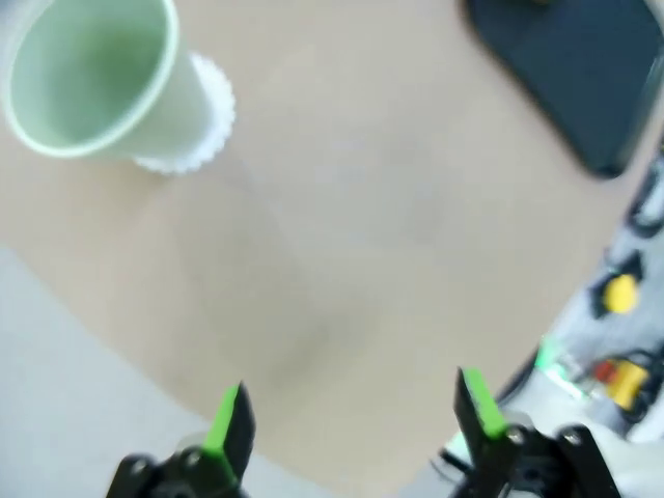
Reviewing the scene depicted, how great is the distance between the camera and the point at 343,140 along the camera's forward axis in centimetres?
28.9

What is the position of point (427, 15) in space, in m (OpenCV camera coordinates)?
(0.085, -0.214, 0.282)

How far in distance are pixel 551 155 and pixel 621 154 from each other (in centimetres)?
11.4

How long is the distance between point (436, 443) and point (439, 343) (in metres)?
0.117

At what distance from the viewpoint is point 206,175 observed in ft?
0.915

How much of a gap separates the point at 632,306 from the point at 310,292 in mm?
625

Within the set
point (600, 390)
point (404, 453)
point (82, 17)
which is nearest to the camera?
point (82, 17)

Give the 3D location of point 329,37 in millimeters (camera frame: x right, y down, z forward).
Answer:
(-2, -178, 275)

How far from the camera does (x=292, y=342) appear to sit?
1.019 feet

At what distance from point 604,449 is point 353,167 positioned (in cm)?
40.9

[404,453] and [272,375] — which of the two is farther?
[404,453]

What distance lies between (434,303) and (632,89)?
0.369 metres

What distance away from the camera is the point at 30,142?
11.3 centimetres

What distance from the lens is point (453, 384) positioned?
338 millimetres

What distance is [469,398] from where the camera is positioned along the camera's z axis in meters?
0.113

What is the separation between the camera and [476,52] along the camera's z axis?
0.962 feet

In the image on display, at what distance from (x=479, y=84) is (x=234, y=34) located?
0.215 metres

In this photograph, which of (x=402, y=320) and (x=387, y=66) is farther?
(x=402, y=320)

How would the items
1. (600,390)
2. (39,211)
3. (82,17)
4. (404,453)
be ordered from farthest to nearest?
(600,390) → (404,453) → (39,211) → (82,17)

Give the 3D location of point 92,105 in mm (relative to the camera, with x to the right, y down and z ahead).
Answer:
(-146, -91, 186)

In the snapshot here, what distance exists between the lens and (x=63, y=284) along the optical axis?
0.902ft

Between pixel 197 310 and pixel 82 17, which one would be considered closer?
pixel 82 17

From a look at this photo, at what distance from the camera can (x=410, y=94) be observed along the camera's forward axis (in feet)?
0.955
